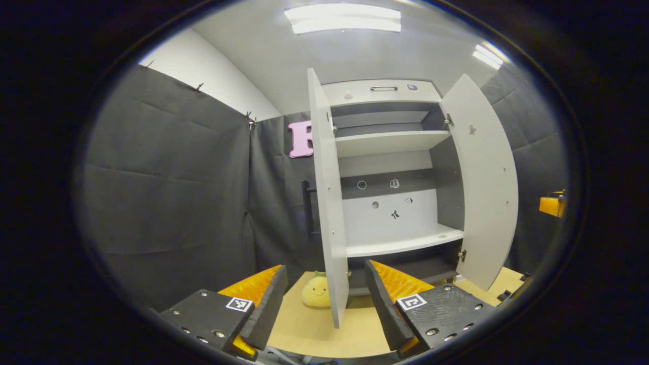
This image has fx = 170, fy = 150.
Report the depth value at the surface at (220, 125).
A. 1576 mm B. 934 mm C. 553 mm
B
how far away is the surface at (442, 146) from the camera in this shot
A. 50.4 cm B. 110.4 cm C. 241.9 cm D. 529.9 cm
A
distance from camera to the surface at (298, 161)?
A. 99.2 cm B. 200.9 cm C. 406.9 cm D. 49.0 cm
A
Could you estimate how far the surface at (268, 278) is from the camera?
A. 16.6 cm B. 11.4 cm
B
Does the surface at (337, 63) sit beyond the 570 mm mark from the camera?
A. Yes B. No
A
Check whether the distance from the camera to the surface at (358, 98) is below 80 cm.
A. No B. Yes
B
